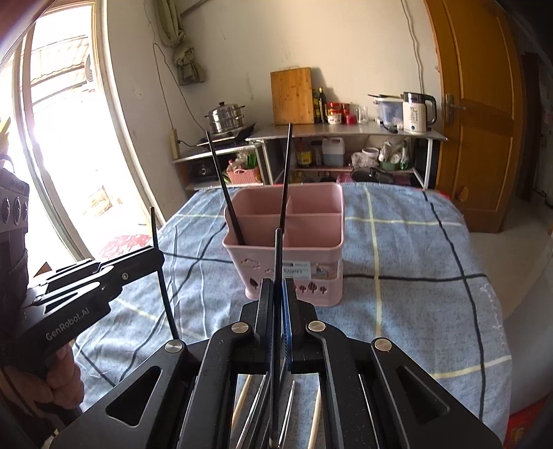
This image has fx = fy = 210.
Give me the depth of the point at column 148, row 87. approximately 105 cm
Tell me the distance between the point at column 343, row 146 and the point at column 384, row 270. approximately 129 cm
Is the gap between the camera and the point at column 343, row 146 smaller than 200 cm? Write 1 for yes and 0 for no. 1
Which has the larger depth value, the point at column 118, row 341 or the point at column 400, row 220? the point at column 400, row 220
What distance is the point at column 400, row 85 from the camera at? approximately 103 cm
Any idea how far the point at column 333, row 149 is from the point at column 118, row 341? approximately 154 cm
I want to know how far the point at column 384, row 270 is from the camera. approximately 30 cm
